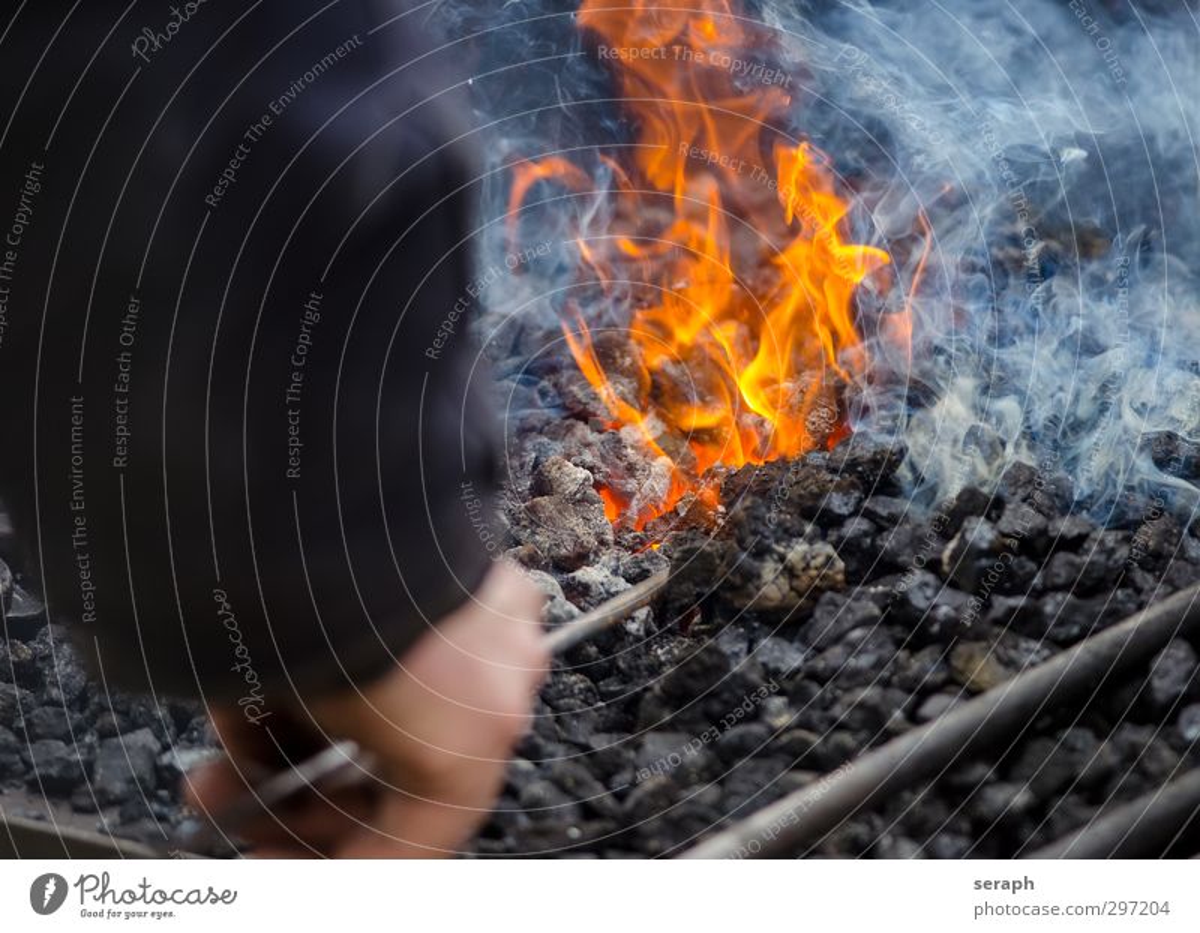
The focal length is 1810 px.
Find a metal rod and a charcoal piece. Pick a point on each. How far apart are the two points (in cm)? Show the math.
Metal rod: at (360, 762), depth ≈ 83.8 cm
Charcoal piece: at (782, 500), depth ≈ 87.9 cm
Difference across the image ≈ 23.4 cm
Depth difference = 87.9 - 83.8 = 4.1 cm
Distance = √(difference across the image² + depth difference²) = √(23.4² + 4.1²) = 23.8 cm
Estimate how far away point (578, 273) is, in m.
0.970
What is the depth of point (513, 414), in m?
0.967
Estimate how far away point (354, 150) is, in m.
0.821
